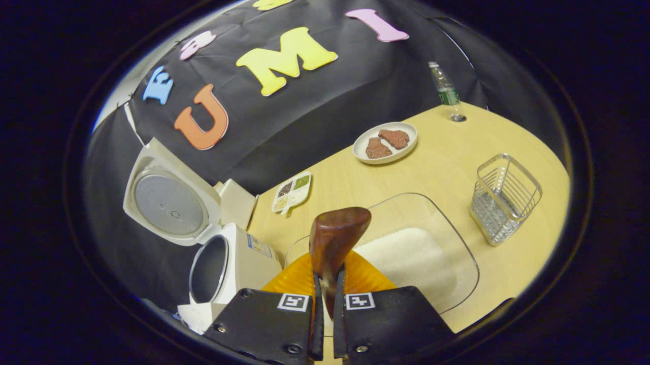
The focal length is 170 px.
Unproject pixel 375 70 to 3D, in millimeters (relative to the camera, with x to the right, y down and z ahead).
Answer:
(197, -520, 473)

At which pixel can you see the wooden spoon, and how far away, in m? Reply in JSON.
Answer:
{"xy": [336, 241], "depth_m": 0.080}

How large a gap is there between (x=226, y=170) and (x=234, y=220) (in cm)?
33.4

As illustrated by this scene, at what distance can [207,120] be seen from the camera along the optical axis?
540 millimetres

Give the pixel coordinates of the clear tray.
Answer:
(459,244)

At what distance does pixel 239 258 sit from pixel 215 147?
2.145ft

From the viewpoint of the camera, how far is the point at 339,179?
471mm

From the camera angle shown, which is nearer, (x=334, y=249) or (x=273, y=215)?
(x=334, y=249)

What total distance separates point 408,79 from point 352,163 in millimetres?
511

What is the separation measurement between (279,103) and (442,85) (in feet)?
1.91

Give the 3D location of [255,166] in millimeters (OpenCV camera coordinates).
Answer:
(-322, -99, 690)

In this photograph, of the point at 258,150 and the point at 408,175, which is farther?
the point at 258,150

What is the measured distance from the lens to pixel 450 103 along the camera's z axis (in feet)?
1.00

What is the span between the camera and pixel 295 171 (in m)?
0.72

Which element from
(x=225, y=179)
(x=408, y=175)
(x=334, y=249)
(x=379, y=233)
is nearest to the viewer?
(x=334, y=249)

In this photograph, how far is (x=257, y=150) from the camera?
0.65m

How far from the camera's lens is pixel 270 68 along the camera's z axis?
0.47m

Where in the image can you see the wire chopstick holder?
(504, 199)

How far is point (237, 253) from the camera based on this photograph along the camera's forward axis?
0.20m

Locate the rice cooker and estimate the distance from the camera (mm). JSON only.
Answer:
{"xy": [239, 261], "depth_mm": 190}

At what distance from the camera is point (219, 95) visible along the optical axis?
1.608 ft
